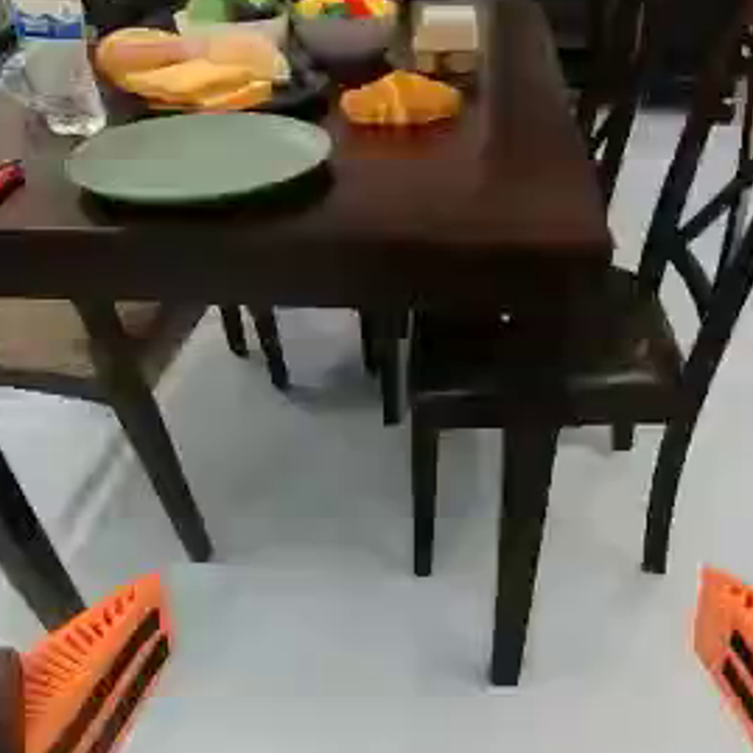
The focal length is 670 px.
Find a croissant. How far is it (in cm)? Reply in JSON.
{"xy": [401, 99], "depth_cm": 75.1}
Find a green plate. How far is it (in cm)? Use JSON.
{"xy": [222, 155], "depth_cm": 68.1}
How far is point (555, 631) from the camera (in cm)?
105.1
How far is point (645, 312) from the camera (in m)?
1.041
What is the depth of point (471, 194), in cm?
61.3
